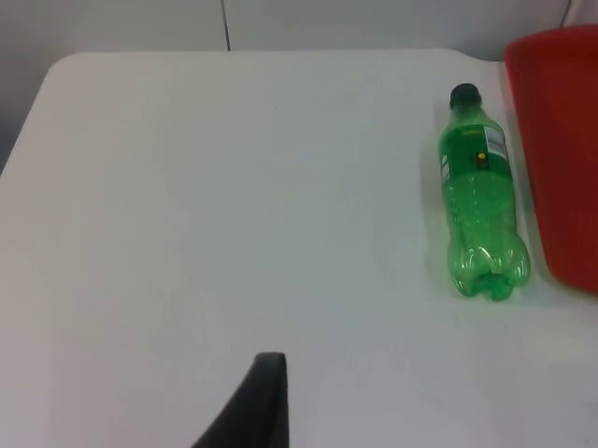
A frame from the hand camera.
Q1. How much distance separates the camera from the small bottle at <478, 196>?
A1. 48.1 cm.

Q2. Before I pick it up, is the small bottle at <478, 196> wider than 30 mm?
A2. Yes.

